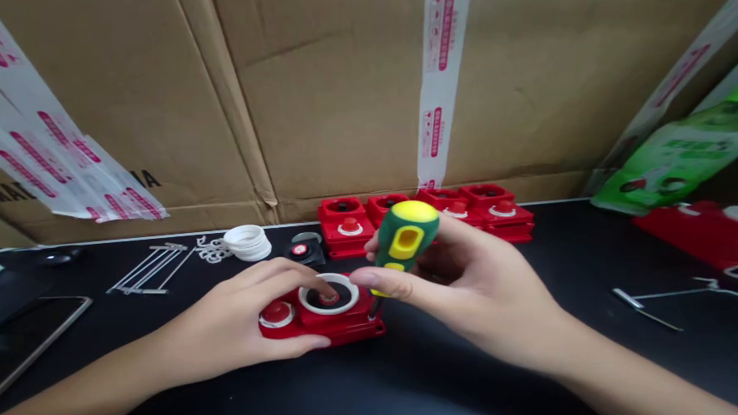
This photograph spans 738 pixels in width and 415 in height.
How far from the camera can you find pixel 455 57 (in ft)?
1.136

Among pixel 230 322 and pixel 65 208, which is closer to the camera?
pixel 230 322

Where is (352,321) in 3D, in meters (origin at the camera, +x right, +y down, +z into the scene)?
(-0.014, 0.129, 0.209)

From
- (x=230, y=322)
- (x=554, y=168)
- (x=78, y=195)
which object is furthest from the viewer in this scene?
(x=554, y=168)

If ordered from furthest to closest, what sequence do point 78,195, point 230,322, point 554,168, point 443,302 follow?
point 554,168, point 78,195, point 230,322, point 443,302

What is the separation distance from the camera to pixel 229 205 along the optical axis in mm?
396

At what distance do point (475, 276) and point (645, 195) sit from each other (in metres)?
0.475

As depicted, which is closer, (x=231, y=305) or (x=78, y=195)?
(x=231, y=305)

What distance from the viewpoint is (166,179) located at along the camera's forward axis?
1.131ft

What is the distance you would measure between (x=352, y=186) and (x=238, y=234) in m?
0.199

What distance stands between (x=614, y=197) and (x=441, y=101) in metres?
0.354

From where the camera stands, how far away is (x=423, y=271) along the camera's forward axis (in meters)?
0.187

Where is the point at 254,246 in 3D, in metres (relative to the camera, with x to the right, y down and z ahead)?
(-0.155, 0.068, 0.333)

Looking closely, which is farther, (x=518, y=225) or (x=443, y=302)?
(x=518, y=225)

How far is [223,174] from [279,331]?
0.292 meters

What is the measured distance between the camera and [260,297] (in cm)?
17.6

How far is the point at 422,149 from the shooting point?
16.22 inches

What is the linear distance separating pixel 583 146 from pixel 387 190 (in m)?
0.315

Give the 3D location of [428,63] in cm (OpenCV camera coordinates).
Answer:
(6.3, -21.1, 34.2)

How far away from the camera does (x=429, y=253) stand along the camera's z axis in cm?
18.4

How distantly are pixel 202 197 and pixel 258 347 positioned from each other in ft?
1.039

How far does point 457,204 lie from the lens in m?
0.387

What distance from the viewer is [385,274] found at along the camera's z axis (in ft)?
0.464
